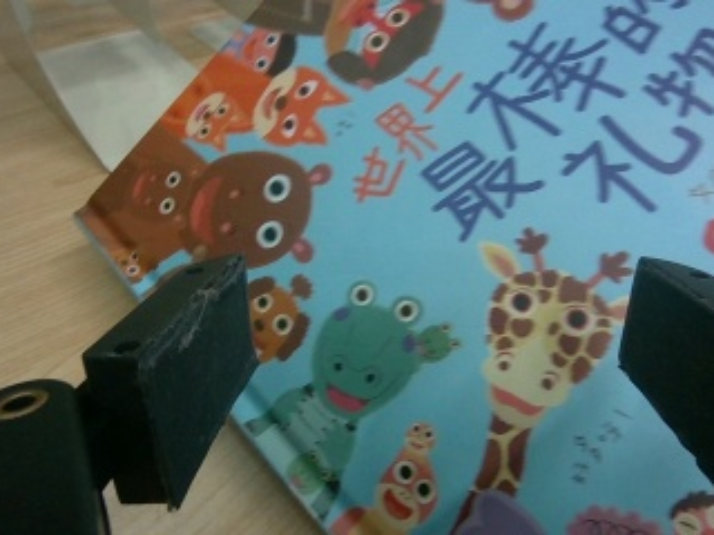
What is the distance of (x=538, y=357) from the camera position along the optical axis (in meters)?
0.122

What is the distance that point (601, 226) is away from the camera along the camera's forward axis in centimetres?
11.7

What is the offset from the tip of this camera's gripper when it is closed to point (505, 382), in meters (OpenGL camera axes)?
(0.018, -0.020, -0.002)

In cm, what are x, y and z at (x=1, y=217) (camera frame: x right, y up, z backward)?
(-15.6, 2.2, -22.4)

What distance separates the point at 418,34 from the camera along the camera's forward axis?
159 mm

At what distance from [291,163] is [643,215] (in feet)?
0.347

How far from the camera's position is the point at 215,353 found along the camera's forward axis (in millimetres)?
82

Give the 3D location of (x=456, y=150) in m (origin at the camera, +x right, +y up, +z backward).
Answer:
(0.029, 0.035, -0.141)

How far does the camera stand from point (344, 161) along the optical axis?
15.5 cm

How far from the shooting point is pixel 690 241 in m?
0.106

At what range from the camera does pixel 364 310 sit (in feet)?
0.458

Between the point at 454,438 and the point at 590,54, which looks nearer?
the point at 454,438

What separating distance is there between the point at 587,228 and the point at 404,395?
0.206 feet

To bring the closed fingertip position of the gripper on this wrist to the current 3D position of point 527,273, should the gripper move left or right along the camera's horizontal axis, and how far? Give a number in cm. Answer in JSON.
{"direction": "right", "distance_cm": 2.5}

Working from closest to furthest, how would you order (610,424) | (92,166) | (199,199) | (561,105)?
1. (610,424)
2. (561,105)
3. (199,199)
4. (92,166)

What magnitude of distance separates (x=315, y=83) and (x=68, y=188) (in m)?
0.140

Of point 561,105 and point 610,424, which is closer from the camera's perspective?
point 610,424

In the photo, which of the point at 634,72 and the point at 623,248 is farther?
the point at 634,72

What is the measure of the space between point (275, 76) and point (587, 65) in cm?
10.9

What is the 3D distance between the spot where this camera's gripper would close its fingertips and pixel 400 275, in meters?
0.024

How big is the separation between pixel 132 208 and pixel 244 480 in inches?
4.29

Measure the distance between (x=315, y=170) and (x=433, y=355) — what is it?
0.235 feet

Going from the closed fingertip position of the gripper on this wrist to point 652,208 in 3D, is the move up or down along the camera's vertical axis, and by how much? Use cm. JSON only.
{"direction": "up", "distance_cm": 2.2}

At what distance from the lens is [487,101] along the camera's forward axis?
143mm

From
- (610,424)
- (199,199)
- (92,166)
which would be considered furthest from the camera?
(92,166)

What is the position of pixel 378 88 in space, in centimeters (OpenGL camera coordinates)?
(0.7, 5.9, -15.9)

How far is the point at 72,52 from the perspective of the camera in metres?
0.321
